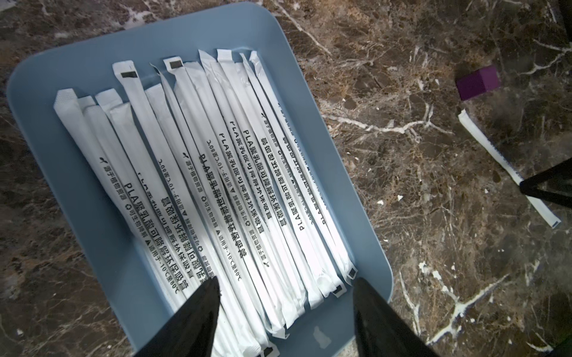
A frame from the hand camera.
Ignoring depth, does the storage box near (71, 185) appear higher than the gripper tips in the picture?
Yes.
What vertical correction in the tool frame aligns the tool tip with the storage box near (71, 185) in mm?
A correction of 22 millimetres up.
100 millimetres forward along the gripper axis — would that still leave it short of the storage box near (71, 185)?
No.
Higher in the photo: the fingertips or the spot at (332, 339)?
In the photo, the fingertips appear higher than the spot at (332, 339).
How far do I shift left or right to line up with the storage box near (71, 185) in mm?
Something like 139 millimetres left.
